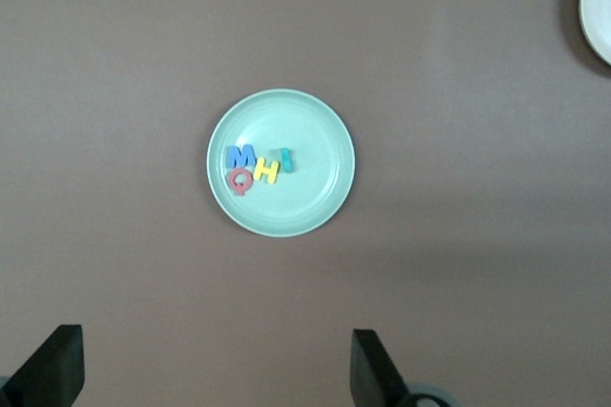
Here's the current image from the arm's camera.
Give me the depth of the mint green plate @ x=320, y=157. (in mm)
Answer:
Roughly 635 mm from the viewpoint.
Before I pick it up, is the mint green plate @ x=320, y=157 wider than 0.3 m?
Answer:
no
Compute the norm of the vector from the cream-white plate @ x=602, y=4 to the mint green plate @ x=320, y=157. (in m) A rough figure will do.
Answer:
Estimated: 0.43 m.
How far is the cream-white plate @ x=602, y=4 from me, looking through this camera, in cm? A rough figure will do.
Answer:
It's 61 cm away.
